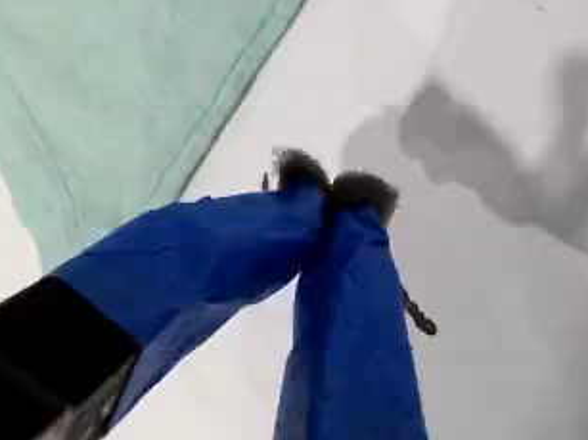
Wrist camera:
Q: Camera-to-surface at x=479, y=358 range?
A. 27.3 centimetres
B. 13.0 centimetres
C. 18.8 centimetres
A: C
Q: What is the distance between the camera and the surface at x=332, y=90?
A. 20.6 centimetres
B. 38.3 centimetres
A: A
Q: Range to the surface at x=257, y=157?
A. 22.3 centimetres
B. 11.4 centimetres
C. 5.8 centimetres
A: A
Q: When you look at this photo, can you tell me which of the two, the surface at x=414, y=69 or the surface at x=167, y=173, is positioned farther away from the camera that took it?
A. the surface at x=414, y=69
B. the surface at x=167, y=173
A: B
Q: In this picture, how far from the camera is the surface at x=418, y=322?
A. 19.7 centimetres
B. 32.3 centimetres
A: A
